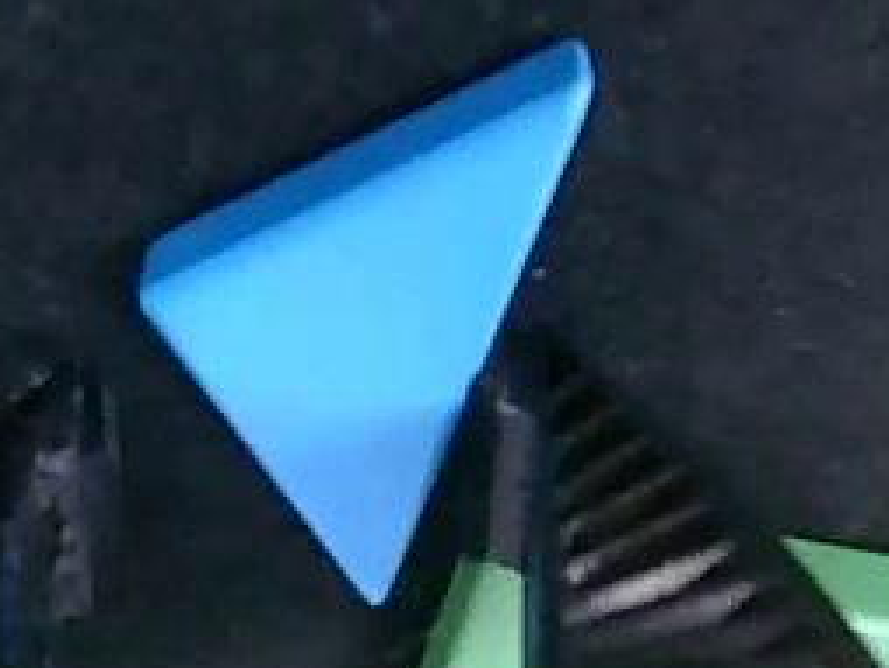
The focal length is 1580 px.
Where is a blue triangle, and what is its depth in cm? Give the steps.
Location: (334, 306)
Edges: (216, 213), (493, 329)
Apparent size = sqrt((493 - 216)^2 + (329 - 213)^2) = 300 px
True size: about 2.2 cm
Distance = focal length * true size / apparent size = 1580 * 2.2 / 300 = 11.6 cm
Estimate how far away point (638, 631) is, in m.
0.095
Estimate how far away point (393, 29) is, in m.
0.109
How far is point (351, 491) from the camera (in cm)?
12.6
